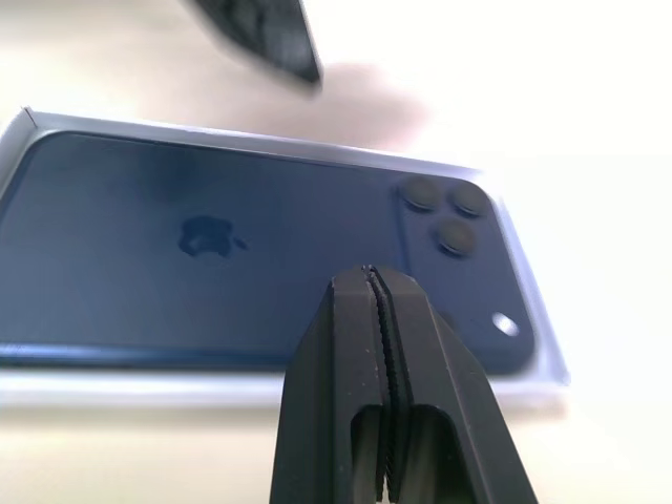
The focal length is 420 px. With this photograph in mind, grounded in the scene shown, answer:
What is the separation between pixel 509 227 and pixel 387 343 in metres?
0.109

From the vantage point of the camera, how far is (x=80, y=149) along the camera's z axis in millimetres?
134

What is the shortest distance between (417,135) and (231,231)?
0.092 metres

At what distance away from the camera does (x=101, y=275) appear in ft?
0.372

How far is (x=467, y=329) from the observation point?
12.9 centimetres

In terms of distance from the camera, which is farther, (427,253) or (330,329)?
(427,253)

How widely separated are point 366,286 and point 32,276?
0.090 metres

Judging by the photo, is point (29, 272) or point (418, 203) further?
point (418, 203)

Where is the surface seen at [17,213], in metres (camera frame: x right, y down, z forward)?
(-0.090, -0.011, 0.117)

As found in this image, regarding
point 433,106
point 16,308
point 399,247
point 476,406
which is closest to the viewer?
point 476,406

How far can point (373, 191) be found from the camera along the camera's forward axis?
0.152 metres

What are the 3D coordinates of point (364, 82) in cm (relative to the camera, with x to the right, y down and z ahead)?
(1.6, -8.1, 19.7)

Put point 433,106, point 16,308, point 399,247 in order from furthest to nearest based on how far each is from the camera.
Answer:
point 433,106
point 399,247
point 16,308

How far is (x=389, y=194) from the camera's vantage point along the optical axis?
0.152m

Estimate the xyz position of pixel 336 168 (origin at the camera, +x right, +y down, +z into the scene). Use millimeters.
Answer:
(2, -31, 154)

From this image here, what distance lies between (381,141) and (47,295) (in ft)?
0.407

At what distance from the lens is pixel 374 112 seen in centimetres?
18.2

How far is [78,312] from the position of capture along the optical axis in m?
0.106

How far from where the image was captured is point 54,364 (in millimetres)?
99

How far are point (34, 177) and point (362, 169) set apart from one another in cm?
10.9

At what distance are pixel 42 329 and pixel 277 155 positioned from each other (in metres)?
0.089

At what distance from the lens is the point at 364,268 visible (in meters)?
0.091

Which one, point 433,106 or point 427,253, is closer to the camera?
point 427,253
